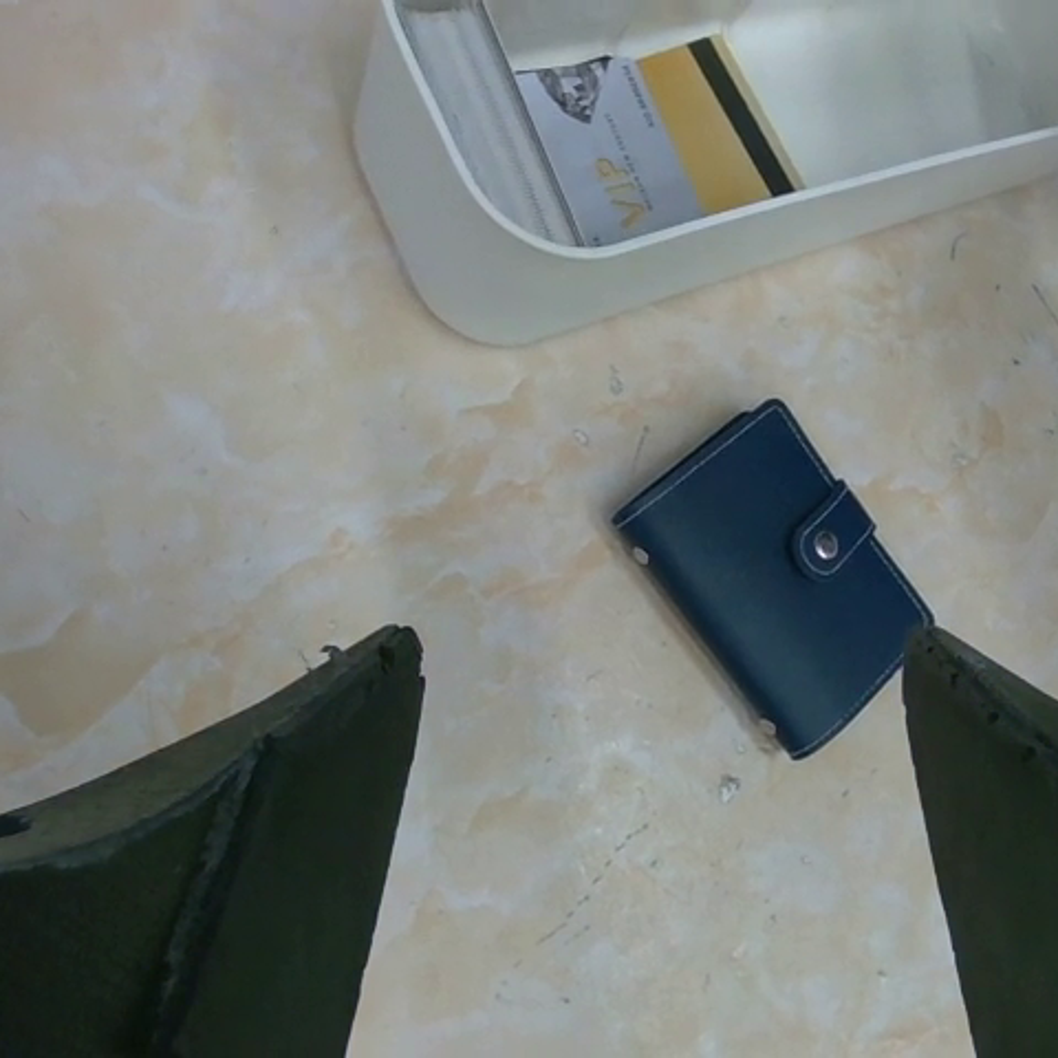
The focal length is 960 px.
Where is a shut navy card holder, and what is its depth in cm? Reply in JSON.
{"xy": [768, 576], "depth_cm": 32.3}
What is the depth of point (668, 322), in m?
0.349
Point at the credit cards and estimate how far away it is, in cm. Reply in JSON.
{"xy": [660, 133], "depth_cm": 35.3}
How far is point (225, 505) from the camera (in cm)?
27.3
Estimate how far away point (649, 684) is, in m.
0.318
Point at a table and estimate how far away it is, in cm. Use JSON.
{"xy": [40, 441], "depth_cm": 25.6}
